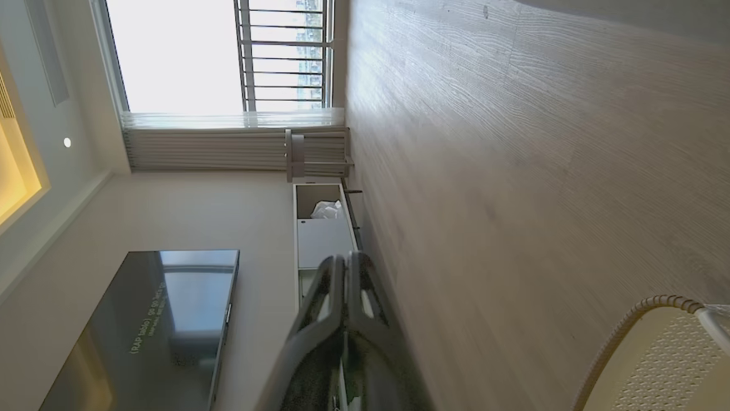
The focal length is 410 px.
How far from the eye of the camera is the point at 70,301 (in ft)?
7.401

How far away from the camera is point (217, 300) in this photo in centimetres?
219.0

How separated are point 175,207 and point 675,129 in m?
3.161

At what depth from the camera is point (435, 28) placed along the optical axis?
135.5 centimetres

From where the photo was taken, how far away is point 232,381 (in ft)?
6.062

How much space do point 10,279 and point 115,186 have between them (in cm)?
111.2

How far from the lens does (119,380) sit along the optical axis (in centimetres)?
175.7

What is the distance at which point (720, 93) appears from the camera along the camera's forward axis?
18.57 inches

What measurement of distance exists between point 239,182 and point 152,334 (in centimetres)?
164.8

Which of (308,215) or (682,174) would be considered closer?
(682,174)

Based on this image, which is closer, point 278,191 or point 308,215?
point 308,215

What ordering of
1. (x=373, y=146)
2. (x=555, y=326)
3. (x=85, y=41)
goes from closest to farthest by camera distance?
(x=555, y=326)
(x=373, y=146)
(x=85, y=41)

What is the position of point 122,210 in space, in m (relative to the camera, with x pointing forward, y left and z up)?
(3.044, 1.866, -0.036)

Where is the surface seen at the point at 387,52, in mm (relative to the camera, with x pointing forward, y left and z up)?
(2036, -107, 761)

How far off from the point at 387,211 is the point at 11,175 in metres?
2.681

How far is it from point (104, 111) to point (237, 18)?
136.0 centimetres

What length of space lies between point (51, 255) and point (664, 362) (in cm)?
322.1

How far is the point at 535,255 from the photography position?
2.768 feet

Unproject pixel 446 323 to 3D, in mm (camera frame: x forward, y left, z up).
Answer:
(1373, -264, -387)

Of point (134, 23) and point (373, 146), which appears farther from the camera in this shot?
point (134, 23)

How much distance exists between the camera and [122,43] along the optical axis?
10.700ft

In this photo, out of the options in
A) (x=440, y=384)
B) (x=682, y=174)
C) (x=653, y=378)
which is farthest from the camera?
(x=440, y=384)

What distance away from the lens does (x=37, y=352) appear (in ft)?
6.427
